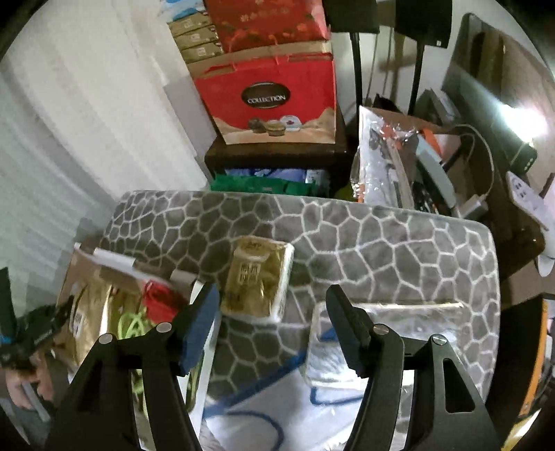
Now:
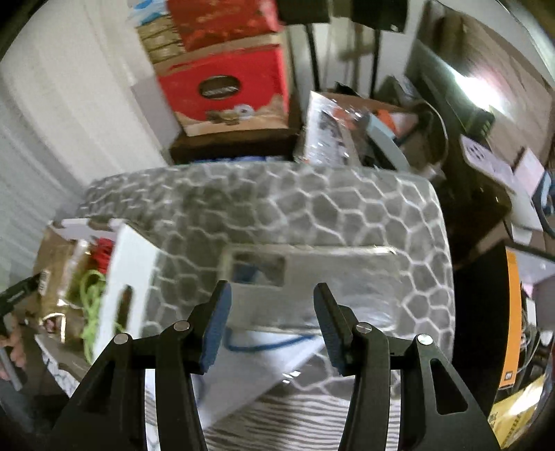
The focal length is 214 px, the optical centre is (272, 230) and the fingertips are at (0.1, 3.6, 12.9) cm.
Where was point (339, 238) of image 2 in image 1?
[419, 294]
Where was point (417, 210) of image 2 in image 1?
[479, 261]
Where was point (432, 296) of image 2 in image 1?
[483, 342]
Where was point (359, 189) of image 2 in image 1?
[435, 240]
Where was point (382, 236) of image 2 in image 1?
[453, 289]
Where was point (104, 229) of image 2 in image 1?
[155, 273]
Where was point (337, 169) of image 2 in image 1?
[417, 216]
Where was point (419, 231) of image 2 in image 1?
[480, 283]
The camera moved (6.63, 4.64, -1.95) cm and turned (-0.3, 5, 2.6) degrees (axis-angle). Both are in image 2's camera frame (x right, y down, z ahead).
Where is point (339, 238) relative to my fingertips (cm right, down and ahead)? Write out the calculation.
Match in image 1: (419, 294)
Lens distortion: too large to triangulate
Depth ≈ 19.5 cm
Right of the camera ≈ 6.3 cm
Down from the camera ≈ 0.8 cm
Offset = (right, down, depth) - fingertips = (6.3, 0.8, 19.5) - (0.1, 3.6, 12.9) = (6.2, -2.8, 6.6) cm
Is that point where the fingertips would close? no
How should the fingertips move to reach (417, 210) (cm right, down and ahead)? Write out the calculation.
Match in image 1: (479, 261)
Lens distortion: too large to triangulate
Depth ≈ 19.6 cm
Right of the camera ≈ 16.0 cm
Down from the camera ≈ -2.2 cm
Offset = (right, down, depth) - fingertips = (16.0, -2.2, 19.6) - (0.1, 3.6, 12.9) = (15.9, -5.8, 6.7) cm
Is that point where the fingertips would close? no
